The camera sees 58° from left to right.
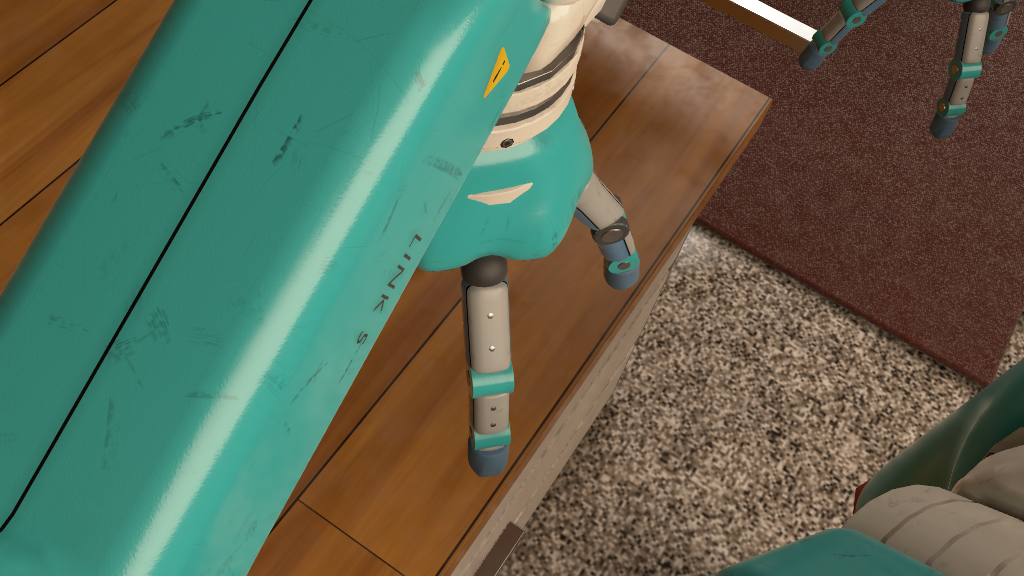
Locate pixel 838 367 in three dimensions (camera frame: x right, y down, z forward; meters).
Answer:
(0.685, 0.167, 1.941)

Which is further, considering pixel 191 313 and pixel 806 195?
pixel 806 195

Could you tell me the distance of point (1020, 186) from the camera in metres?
2.210

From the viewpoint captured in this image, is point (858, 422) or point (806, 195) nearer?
point (858, 422)

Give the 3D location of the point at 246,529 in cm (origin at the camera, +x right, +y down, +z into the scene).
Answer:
(-5.5, 5.0, 19.3)

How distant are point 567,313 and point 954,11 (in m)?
2.083

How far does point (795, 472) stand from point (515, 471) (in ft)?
3.690

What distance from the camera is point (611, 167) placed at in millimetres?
1041

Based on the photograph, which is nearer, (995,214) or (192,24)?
(192,24)

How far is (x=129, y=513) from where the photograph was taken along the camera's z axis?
0.163 metres

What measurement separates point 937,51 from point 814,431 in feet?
3.859

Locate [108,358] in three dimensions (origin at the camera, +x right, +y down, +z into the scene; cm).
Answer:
(-7.3, 1.3, 16.8)

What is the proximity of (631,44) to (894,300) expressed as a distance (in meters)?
1.153

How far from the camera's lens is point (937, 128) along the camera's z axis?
65.0 cm

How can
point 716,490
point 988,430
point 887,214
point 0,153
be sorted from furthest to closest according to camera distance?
point 887,214 → point 716,490 → point 0,153 → point 988,430

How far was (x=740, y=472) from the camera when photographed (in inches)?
70.93

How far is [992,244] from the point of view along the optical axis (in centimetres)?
211.4

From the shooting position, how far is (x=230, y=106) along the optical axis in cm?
17.2

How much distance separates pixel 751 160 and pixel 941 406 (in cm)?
68.4

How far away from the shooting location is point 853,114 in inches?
89.57

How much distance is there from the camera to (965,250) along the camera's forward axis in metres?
2.097

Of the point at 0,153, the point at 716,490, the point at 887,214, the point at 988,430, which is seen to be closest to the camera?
the point at 988,430
